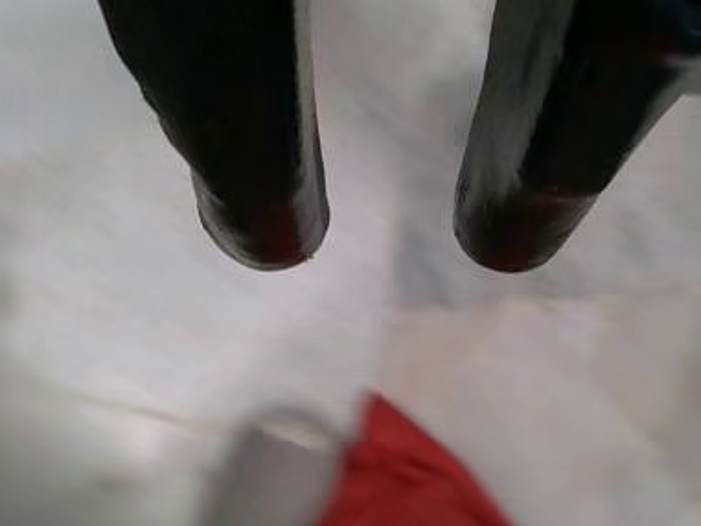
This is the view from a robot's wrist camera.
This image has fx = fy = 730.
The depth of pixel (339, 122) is 59.5 cm.
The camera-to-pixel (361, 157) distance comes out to 60.0 cm.
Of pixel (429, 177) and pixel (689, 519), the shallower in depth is pixel (429, 177).
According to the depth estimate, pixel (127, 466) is 57.6 cm from the camera.
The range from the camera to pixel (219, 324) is 58.4 cm.
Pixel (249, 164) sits 7.1 cm from the camera.
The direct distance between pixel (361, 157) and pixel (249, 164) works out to 53.5 cm.
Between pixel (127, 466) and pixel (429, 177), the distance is 33.6 cm.
